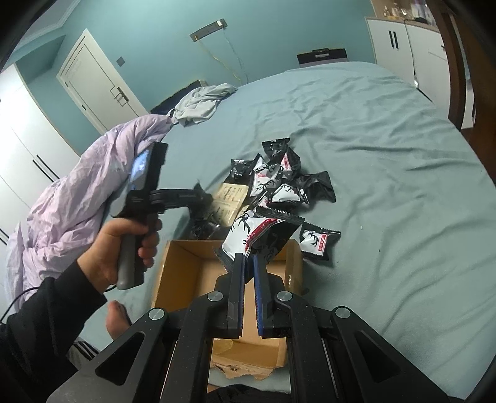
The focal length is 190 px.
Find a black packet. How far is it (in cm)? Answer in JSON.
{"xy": [260, 232], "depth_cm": 13.1}
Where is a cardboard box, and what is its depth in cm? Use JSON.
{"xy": [192, 267], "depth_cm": 28.6}
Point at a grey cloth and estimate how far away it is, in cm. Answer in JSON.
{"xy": [197, 107], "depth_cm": 70.1}
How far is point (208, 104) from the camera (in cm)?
70.8
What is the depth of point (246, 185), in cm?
36.8
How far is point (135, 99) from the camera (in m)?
1.622
